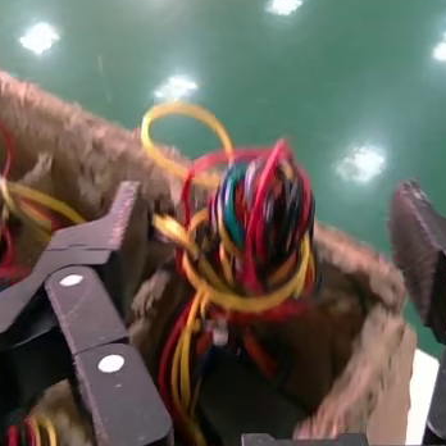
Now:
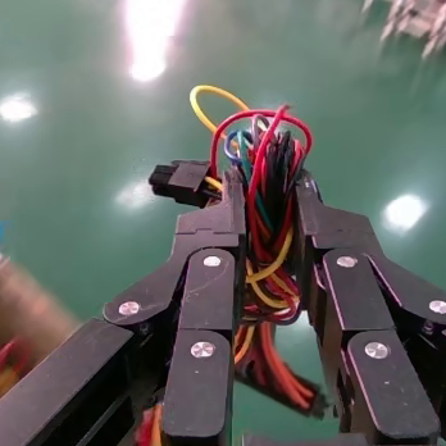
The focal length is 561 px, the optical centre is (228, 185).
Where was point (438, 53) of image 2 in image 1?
out of view
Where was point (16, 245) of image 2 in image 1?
hidden
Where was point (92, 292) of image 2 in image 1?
hidden
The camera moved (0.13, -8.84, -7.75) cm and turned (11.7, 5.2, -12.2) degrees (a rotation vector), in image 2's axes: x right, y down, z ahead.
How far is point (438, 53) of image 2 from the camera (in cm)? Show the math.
Match in image 1: out of view, so can't triangulate
Depth ≈ 319.7 cm
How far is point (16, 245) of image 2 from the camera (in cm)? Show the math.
Match in image 1: hidden, so can't triangulate
Depth ≈ 161.7 cm
